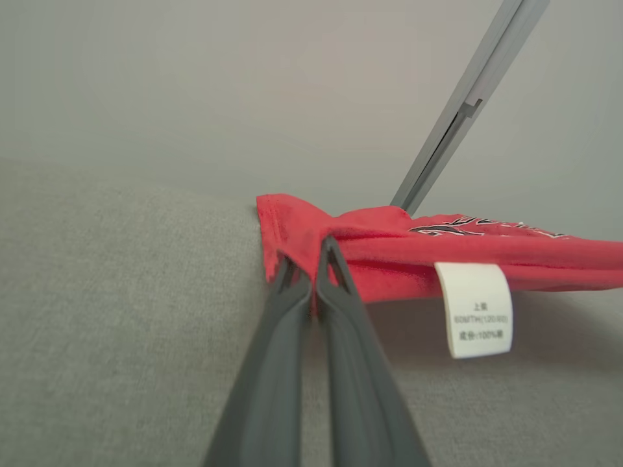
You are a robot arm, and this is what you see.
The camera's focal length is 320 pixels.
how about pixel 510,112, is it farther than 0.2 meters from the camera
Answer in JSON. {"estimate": true}
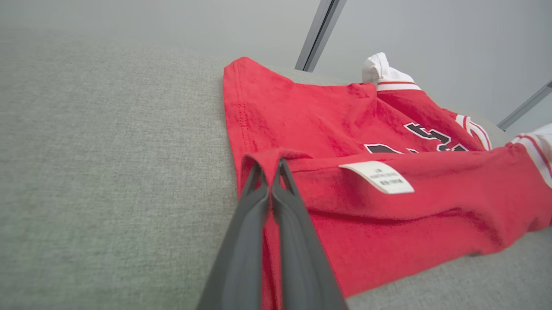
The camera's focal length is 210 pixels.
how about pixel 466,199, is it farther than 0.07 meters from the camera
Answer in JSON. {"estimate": true}
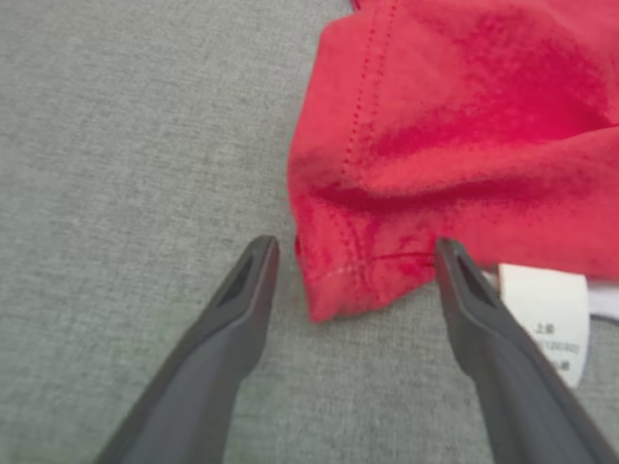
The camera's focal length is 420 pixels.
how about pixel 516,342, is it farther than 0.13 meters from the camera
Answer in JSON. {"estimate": false}
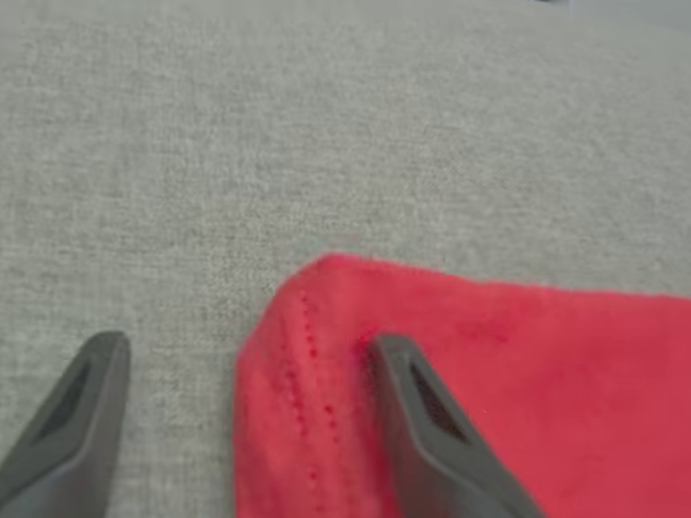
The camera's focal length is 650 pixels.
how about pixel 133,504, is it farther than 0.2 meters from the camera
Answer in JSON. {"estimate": false}
